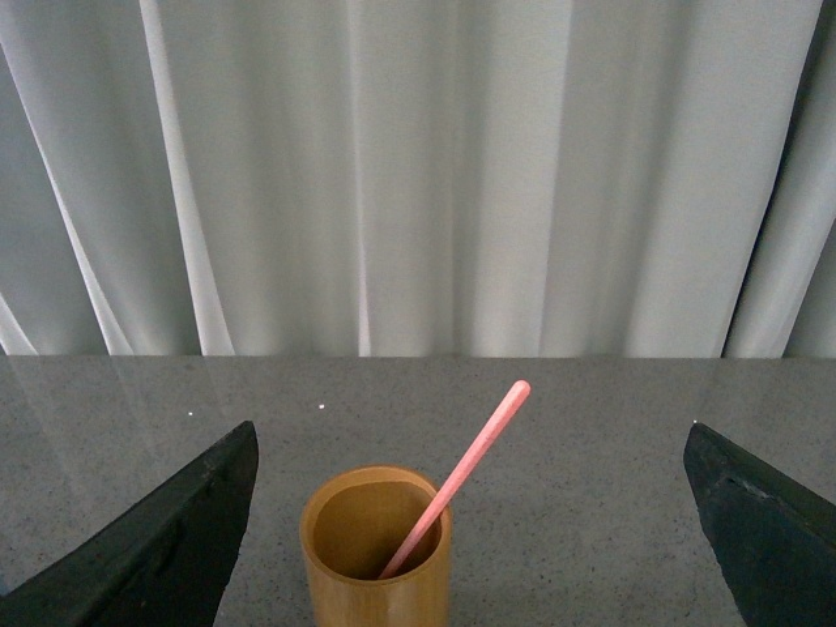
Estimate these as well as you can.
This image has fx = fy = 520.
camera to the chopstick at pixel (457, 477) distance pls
approximately 27.8 cm
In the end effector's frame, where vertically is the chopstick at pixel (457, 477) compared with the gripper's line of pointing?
down: 14.2 cm
